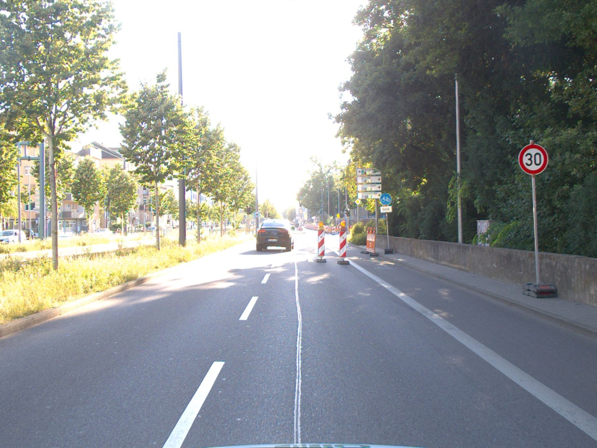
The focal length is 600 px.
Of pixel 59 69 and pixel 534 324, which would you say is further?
pixel 59 69

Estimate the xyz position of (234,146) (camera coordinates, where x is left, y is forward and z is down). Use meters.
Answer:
(4.61, 43.03, -5.24)

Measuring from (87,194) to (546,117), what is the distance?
44.7 metres

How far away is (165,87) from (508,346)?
1868 centimetres

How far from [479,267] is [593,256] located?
487 cm

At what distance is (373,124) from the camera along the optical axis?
26673 millimetres

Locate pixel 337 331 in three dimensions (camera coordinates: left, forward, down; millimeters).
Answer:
(-558, 8742, 1484)

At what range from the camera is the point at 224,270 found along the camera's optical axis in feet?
65.9

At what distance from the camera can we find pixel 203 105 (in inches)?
1310

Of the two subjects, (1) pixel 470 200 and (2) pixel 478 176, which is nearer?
(2) pixel 478 176

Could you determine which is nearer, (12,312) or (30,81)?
(12,312)

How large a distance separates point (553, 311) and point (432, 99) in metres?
15.0

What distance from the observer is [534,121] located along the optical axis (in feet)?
47.7

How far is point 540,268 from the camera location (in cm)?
1262

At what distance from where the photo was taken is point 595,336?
8.50m

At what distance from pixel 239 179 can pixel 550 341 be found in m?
45.4

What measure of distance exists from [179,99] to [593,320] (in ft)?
58.4

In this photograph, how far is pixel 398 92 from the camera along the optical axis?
25318 mm

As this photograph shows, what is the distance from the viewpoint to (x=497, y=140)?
16626 mm

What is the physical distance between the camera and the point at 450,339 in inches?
324

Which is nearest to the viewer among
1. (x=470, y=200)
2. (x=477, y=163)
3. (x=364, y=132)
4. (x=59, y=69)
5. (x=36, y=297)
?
(x=36, y=297)

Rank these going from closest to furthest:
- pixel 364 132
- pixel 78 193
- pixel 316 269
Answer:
pixel 316 269 → pixel 364 132 → pixel 78 193

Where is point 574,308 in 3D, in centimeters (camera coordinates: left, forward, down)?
(-478, 1050, 139)
